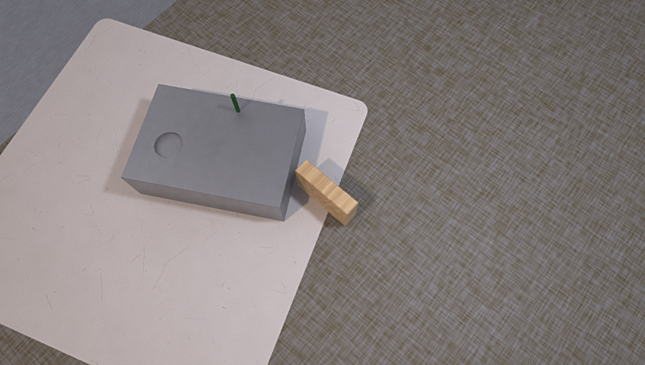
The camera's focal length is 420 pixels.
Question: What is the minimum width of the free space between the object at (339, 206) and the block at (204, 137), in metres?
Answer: ~0.006 m

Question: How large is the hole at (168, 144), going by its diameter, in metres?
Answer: ~0.032 m

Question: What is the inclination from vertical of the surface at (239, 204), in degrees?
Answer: ~0°

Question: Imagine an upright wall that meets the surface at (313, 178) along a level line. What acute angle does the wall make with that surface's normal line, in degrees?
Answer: ~1°

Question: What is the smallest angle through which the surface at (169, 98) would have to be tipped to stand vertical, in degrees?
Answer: ~90°

